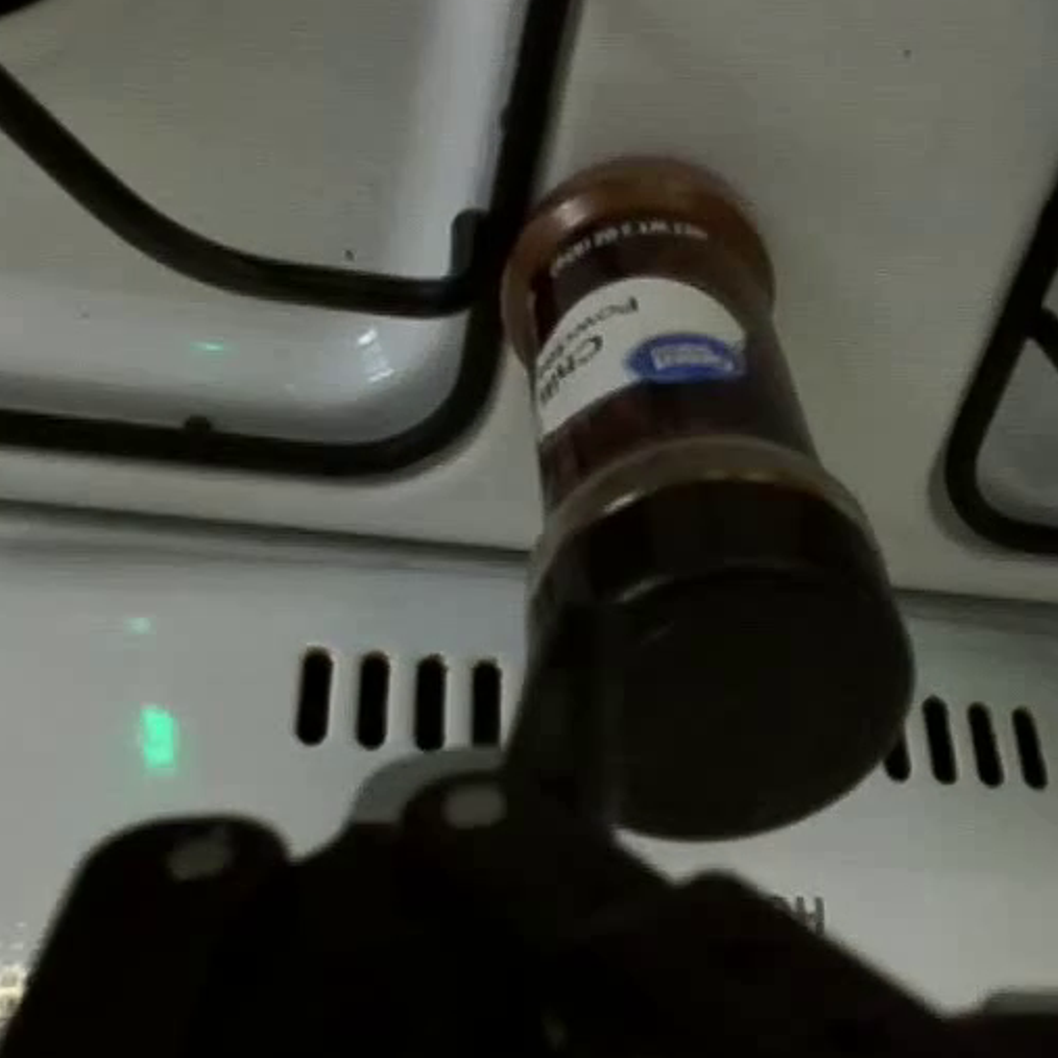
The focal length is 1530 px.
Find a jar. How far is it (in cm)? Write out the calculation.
Position in the image: (710, 560)
Edges: (537, 547), (812, 455)
Apparent size = √((812 − 537)² + (547 − 455)²) = 290 px
Actual size ≈ 3.8 cm
Distance = focal length × actual size ÷ apparent size = 1530 × 3.8 ÷ 290 = 20.0 cm
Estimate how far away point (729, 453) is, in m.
0.200
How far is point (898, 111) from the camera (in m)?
0.280
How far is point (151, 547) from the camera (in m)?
0.302
